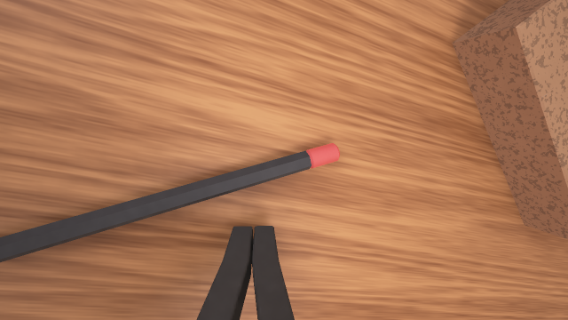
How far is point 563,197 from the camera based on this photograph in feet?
0.504

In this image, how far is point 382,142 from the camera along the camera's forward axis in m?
0.149

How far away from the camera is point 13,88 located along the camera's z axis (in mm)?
101

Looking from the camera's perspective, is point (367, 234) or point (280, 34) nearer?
point (280, 34)

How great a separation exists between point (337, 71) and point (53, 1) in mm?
106

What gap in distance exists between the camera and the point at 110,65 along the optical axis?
10.9 cm

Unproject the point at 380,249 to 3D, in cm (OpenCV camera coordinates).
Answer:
(4.9, 4.6, 15.8)

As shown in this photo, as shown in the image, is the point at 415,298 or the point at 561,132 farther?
the point at 415,298

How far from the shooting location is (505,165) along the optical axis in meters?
0.172

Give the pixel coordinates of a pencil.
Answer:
(161, 203)

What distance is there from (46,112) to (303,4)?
0.103 meters

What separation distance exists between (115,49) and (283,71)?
0.204ft

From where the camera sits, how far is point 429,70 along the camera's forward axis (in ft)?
0.496

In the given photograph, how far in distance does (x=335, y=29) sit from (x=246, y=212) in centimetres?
8.7

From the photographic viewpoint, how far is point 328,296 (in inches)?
6.00

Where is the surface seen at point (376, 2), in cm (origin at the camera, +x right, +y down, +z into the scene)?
(4.1, -7.0, 13.7)

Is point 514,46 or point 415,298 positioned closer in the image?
point 514,46

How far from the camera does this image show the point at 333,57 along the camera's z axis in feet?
0.441
